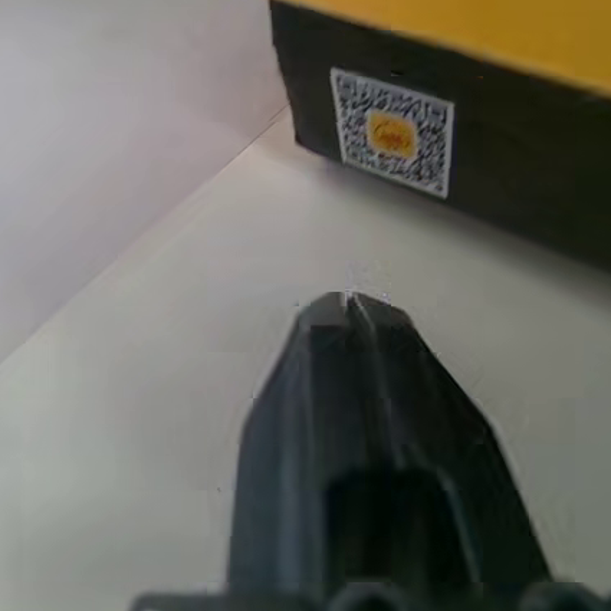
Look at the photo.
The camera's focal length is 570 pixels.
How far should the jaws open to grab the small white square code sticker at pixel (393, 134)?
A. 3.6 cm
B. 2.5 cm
B.
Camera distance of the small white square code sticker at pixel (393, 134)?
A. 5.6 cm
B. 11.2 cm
B.
